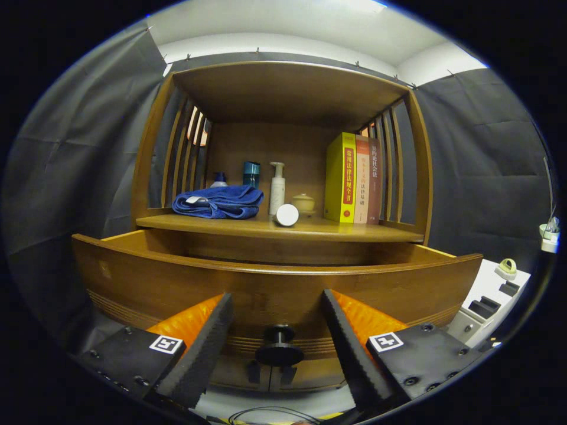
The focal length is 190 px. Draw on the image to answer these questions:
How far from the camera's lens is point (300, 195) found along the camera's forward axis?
65.7cm

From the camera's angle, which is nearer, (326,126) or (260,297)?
(260,297)

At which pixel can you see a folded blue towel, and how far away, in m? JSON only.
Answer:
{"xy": [218, 202], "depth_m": 0.420}

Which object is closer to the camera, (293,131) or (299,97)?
(299,97)

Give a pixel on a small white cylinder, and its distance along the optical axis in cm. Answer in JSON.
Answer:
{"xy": [286, 215], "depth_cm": 36.7}

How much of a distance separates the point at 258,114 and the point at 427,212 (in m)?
0.66

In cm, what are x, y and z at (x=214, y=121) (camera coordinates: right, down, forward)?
(-28.7, -44.4, 70.0)

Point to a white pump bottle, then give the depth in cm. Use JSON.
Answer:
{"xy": [277, 188], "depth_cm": 67.7}

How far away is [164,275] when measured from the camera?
0.476ft

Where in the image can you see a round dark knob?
(279, 348)

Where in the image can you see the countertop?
(368,231)

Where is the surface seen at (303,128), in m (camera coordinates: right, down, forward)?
(0.085, -0.398, 0.726)

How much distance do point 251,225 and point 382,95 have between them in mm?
543

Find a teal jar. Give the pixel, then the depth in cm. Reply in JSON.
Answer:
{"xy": [251, 174], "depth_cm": 66.5}

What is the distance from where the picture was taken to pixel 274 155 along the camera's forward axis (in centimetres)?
72.3

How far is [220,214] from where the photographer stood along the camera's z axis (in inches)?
16.42

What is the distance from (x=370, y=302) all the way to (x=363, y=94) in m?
0.58

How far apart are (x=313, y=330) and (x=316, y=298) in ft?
0.14

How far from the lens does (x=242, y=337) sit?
0.15 m

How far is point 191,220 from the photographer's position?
361 millimetres

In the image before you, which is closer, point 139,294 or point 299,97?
point 139,294

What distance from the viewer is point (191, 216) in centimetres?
41.1

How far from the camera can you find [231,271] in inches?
5.76
